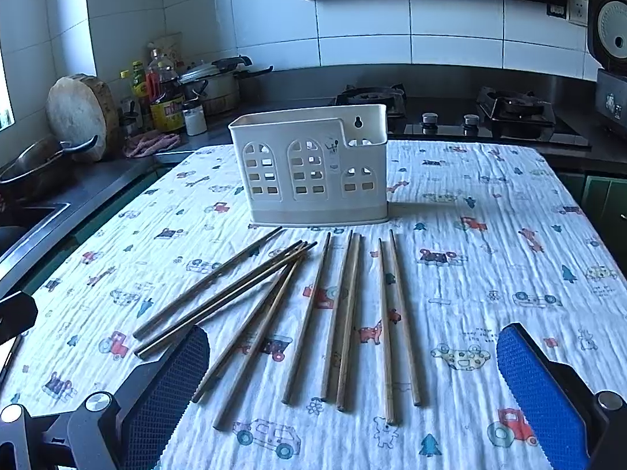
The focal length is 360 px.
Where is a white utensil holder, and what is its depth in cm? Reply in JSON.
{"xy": [314, 167], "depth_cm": 42.9}
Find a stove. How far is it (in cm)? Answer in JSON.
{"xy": [499, 115], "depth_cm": 89.3}
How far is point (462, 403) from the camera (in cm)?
24.0
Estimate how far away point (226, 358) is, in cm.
29.0
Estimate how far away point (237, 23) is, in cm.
115.0
